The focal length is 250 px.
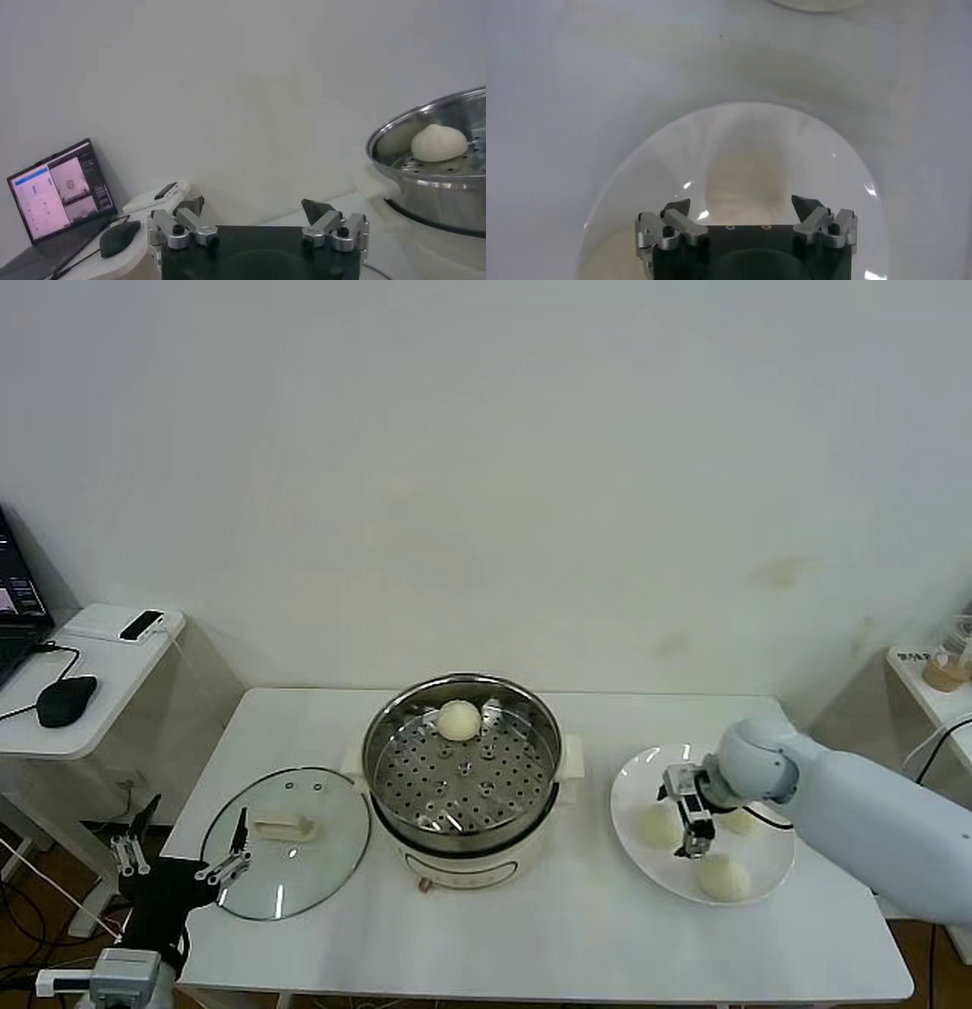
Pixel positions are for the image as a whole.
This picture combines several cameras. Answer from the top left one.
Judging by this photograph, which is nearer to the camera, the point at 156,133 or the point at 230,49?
the point at 230,49

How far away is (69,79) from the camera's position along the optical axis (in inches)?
29.16

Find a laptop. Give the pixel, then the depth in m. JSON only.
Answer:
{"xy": [58, 201], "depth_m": 0.801}

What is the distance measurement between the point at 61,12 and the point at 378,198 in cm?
90.0

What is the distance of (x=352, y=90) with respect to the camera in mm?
628

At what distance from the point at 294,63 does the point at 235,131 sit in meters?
0.236

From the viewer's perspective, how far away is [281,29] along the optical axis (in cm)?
61.7

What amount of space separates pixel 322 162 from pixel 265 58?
0.319m

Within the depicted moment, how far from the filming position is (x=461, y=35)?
559 mm

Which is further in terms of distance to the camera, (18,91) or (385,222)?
(18,91)

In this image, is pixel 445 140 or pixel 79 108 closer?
pixel 445 140

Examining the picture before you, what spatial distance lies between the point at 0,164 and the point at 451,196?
3.972 feet

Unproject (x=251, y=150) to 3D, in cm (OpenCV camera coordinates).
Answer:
(1.9, 2.8, 70.9)

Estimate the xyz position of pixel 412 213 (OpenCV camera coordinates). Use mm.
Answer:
(217, 94, 318)

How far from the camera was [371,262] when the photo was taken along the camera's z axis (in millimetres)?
468

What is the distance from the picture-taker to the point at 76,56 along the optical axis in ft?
2.366

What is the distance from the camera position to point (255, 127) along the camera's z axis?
690 millimetres

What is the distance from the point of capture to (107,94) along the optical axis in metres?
0.734
